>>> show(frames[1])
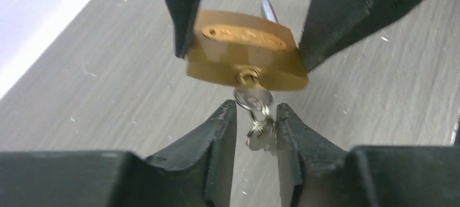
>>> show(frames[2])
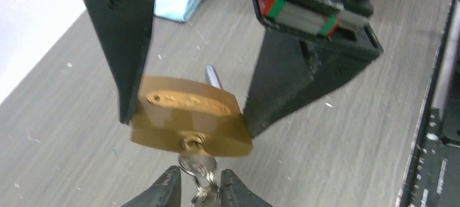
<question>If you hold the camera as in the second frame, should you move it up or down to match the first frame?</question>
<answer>down</answer>
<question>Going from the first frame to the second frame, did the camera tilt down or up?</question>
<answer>up</answer>
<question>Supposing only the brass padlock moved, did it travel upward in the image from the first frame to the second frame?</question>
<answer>no</answer>
